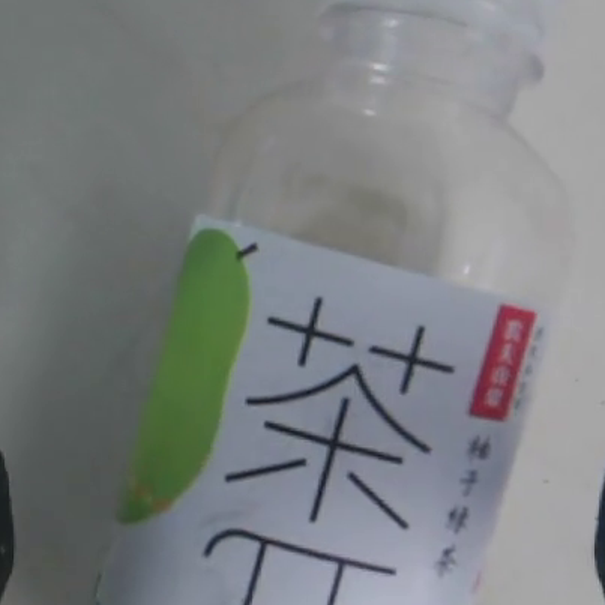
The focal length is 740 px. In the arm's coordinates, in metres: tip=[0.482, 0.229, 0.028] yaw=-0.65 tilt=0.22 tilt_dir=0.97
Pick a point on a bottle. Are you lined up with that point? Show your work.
Bottle: pixel (388, 222)
Going straight down, the gripper lands at: (300, 496)
Gap right in the picture ~ 0.013 m
Gap up in the picture ~ 0.045 m
Picture right, in the arm's axes = (cos(yaw), sin(yaw)) = (cos(-0.65), sin(-0.65)) = (0.796, -0.605)
Picture up, in the arm's axes = (-sin(yaw), cos(yaw)) = (0.605, 0.796)
Move = gap right * picture right + gap up * picture up = 0.013 * (0.796, -0.605) + 0.045 * (0.605, 0.796) = (0.038, 0.028) m
Target = tip + move = (0.482, 0.229) + (0.038, 0.028) = (0.520, 0.257) m
Distance to move = sqrt(0.038**2 + 0.028**2) = 0.047 m
Lined up (within 0.02 m)? 0.047 >= 0.02, so no
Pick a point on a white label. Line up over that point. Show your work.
White label: pixel (322, 566)
Going straight down, the gripper lands at: (300, 496)
Gap right in the picture ~ 0.004 m
Gap up in the picture ~ -0.005 m
Picture right, in the arm's axes = (cos(yaw), sin(yaw)) = (cos(-0.65), sin(-0.65)) = (0.796, -0.605)
Picture up, in the arm's axes = (-sin(yaw), cos(yaw)) = (0.605, 0.796)
Move = gap right * picture right + gap up * picture up = 0.004 * (0.796, -0.605) + (-0.005) * (0.605, 0.796) = (0.000, -0.006) m
Target = tip + move = (0.482, 0.229) + (0.000, -0.006) = (0.482, 0.223) m
Distance to move = sqrt(0.000**2 + (-0.006)**2) = 0.006 m
Lined up to begin with (within 0.02 m)? 0.006 < 0.02, so yes
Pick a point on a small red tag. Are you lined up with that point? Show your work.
Small red tag: pixel (512, 359)
Going straight down, the gripper lands at: (300, 496)
Gap right in the picture ~ 0.031 m
Gap up in the picture ~ 0.026 m
Picture right, in the arm's axes = (cos(yaw), sin(yaw)) = (cos(-0.65), sin(-0.65)) = (0.796, -0.605)
Picture up, in the arm's axes = (-sin(yaw), cos(yaw)) = (0.605, 0.796)
Move = gap right * picture right + gap up * picture up = 0.031 * (0.796, -0.605) + 0.026 * (0.605, 0.796) = (0.040, 0.002) m
Target = tip + move = (0.482, 0.229) + (0.040, 0.002) = (0.522, 0.231) m
Distance to move = sqrt(0.040**2 + 0.002**2) = 0.040 m
Lined up (within 0.02 m)? 0.040 >= 0.02, so no
